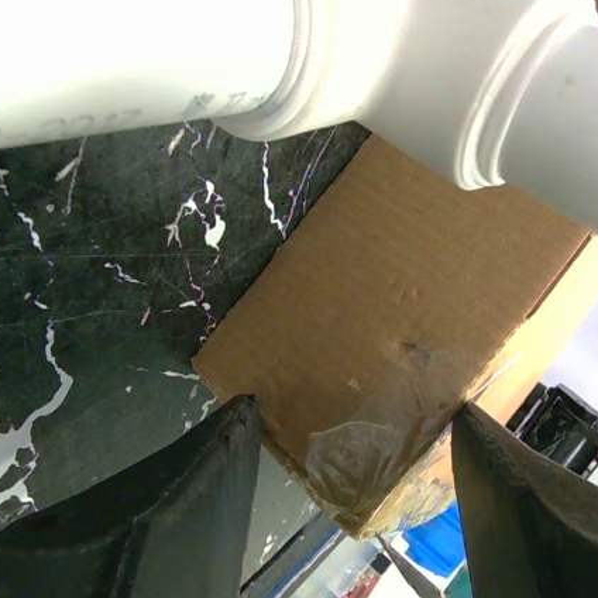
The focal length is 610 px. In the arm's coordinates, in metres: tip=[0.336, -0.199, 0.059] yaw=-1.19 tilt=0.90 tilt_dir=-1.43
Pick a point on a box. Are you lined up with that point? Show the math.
Box: at (409, 313)
Going straight down, the gripper lands at: (352, 406)
Error right in the picture ~ 0.023 m
Error up in the picture ~ 0.012 m
Picture right, in the arm's axes = (cos(yaw), sin(yaw)) = (cos(-1.19), sin(-1.19)) = (0.372, -0.928)
Picture up, in the arm's axes = (-sin(yaw), cos(yaw)) = (0.928, 0.372)
Move = error right * picture right + error up * picture up = 0.023 * (0.372, -0.928) + 0.012 * (0.928, 0.372) = (0.020, -0.017) m
New position = tip + move = (0.336, -0.199) + (0.020, -0.017) = (0.356, -0.216) m
Distance to move = sqrt(0.020**2 + (-0.017)**2) = 0.026 m
Lined up (within 0.02 m)? 0.026 >= 0.02, so no
